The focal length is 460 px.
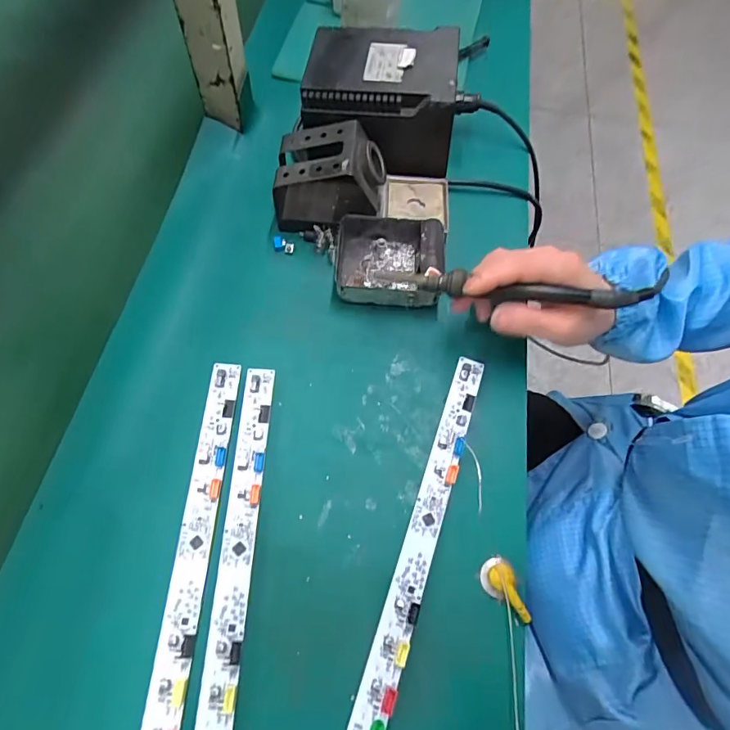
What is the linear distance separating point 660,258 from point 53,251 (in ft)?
1.728

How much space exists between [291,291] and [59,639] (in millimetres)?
322

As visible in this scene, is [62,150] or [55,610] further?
[62,150]

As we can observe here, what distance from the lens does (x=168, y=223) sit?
0.470 meters

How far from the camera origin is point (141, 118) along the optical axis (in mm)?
435

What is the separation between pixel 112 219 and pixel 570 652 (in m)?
0.591

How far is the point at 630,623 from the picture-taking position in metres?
0.387

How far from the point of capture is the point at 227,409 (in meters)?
0.353

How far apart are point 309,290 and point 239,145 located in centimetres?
19.2

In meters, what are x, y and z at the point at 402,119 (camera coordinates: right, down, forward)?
(0.033, -0.219, 0.413)

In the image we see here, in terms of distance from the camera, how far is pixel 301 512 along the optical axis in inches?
13.01

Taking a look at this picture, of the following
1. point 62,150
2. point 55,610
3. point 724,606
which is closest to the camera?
point 724,606

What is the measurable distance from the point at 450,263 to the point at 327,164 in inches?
10.91

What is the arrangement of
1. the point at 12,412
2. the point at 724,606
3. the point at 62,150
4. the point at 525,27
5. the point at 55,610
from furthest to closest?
the point at 525,27
the point at 62,150
the point at 12,412
the point at 55,610
the point at 724,606

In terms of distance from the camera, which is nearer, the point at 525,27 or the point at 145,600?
the point at 145,600

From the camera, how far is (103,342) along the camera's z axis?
1.447ft

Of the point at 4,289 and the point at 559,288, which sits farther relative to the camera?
the point at 4,289

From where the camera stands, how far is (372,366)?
1.267 ft

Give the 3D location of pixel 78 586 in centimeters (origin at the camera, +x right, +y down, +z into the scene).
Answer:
(-22.2, 17.1, 35.8)

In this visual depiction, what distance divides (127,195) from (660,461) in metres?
0.535

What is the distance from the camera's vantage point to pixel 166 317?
1.451 ft

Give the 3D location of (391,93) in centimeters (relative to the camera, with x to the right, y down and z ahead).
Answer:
(2.3, -23.5, 40.1)

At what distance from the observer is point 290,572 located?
0.313m
